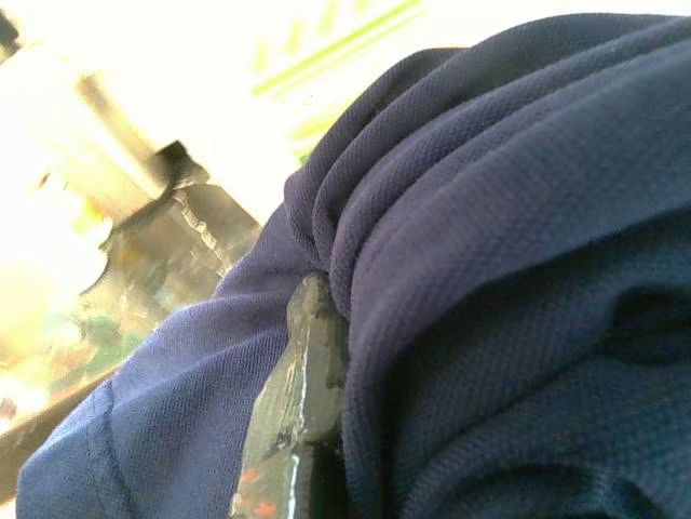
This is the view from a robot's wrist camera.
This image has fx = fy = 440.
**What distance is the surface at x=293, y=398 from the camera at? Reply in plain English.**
63 millimetres from the camera.

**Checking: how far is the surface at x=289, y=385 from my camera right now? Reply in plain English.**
66 millimetres from the camera.

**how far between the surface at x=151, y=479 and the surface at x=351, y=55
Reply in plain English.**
Best guess: 127 millimetres.

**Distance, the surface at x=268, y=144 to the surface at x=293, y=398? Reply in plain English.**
It's about 113 millimetres.

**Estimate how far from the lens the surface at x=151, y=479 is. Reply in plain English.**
95 millimetres from the camera.

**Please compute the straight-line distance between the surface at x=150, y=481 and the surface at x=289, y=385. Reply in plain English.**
54 millimetres or so.

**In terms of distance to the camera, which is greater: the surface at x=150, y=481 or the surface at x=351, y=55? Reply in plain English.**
The surface at x=351, y=55 is the farther one.

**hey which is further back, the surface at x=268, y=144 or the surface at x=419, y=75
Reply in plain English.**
Looks like the surface at x=268, y=144.

